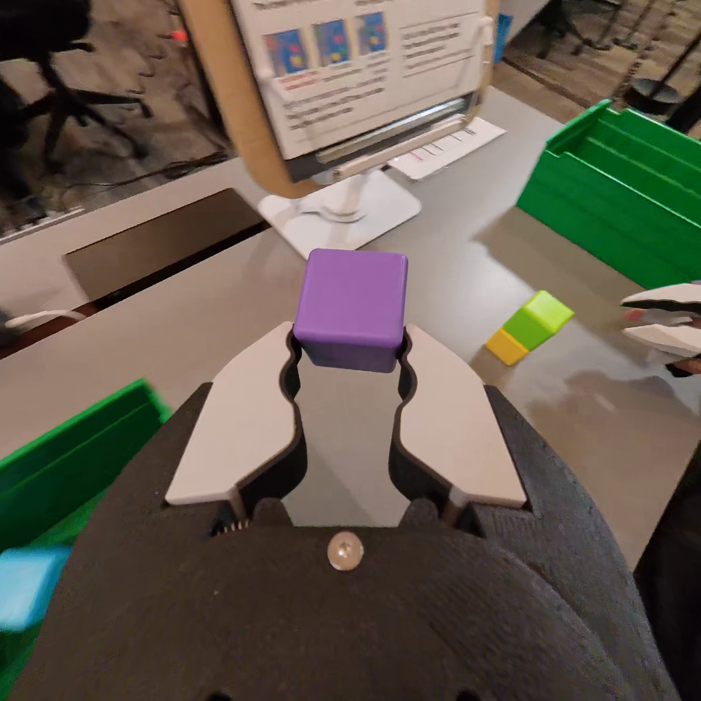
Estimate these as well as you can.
If you measured straight from the spot at pixel (443, 30) to the spot at pixel (581, 359) with a ruler, what would you get? Measure in cm. Digits only. 40.0
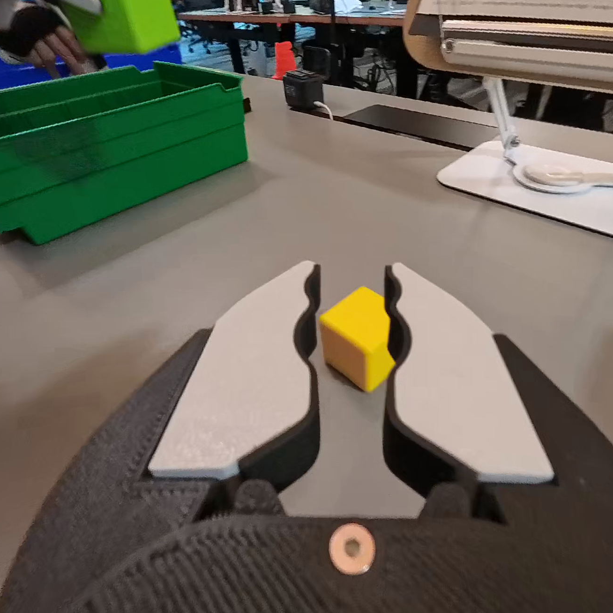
If you measured straight from the spot at pixel (510, 100) to the spot at pixel (554, 26) with a ruler, what would you get? Measure in cm. Digits only. 325.4
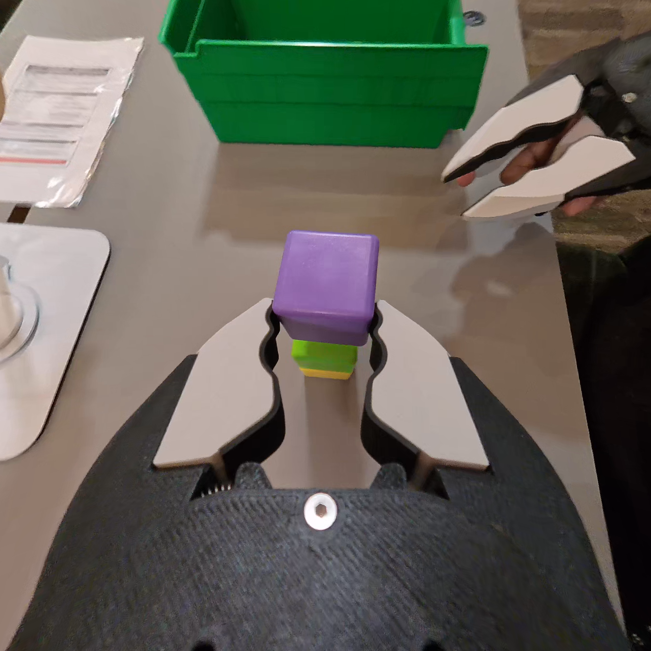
If you measured straight from the spot at pixel (28, 568) to the spot at pixel (95, 274) with a ruler, what would you get? Measure in cm. Digits only. 25.0
